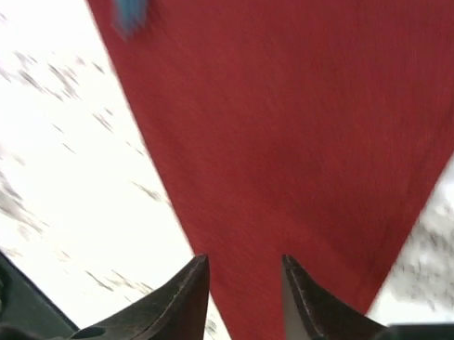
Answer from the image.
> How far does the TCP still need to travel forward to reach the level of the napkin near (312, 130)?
62 millimetres
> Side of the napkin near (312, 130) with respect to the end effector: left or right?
right
